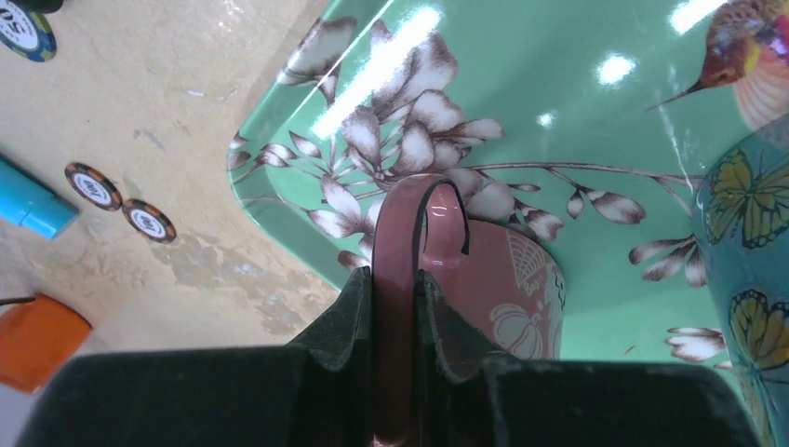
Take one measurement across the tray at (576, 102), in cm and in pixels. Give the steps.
Physical span ≈ 19.0 cm
Opposite edges: (230, 150), (698, 183)
Span in the image = √((698 - 230)² + (183 - 150)²) = 469 px
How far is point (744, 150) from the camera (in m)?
0.13
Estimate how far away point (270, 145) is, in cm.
19.6
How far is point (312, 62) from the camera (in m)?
0.15
